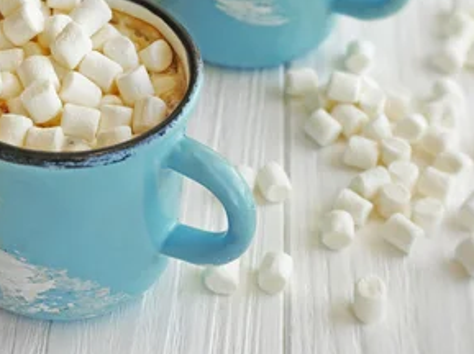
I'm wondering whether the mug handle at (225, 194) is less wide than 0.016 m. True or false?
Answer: false
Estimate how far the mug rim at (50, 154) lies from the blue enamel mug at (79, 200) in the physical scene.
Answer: 0.022 m
